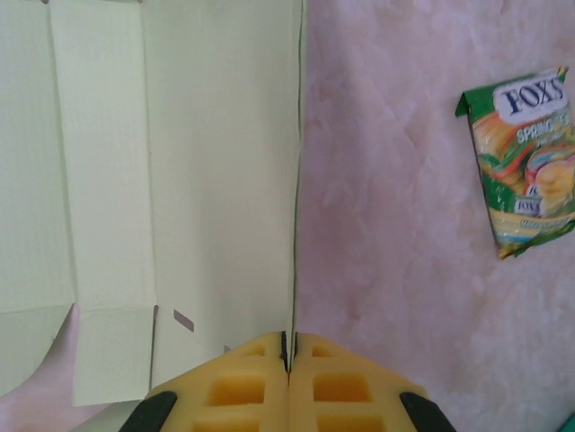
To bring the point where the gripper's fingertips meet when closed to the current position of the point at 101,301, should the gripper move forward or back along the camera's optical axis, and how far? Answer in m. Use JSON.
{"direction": "forward", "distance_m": 0.089}

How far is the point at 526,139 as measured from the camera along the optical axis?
11.32 inches

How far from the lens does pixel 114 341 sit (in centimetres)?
18.4

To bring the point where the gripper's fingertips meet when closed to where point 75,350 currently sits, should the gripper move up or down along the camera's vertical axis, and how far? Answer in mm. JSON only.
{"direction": "down", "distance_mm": 31}

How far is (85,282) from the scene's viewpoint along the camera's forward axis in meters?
0.18

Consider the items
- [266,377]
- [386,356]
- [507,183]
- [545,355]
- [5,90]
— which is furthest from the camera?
[545,355]

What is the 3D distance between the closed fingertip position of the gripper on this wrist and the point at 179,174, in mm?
122

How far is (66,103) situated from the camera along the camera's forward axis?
17.1 cm

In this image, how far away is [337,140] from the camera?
0.797 ft

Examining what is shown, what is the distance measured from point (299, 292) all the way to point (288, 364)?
0.16 metres

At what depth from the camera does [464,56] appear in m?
0.29

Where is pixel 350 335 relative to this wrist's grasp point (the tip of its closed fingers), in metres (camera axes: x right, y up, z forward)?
(0.044, -0.046, 0.156)

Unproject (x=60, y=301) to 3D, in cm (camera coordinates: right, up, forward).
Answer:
(-11.3, -4.0, 17.4)

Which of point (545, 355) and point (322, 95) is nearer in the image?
point (322, 95)

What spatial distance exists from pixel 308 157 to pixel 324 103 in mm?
39

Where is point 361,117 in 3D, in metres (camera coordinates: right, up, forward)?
(0.053, 0.073, 0.252)

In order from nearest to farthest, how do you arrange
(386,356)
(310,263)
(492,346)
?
(310,263) → (386,356) → (492,346)

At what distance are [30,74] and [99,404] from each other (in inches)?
6.51

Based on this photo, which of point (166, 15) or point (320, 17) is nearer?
point (166, 15)

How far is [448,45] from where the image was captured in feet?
0.94

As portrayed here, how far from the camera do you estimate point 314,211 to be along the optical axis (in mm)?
236

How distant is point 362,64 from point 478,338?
248 mm

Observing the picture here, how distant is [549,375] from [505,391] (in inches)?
2.64

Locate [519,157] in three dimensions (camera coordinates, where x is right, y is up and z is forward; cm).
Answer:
(18.9, 5.0, 28.6)

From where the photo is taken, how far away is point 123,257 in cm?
18.8

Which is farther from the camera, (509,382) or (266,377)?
(509,382)

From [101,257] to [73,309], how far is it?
0.03 metres
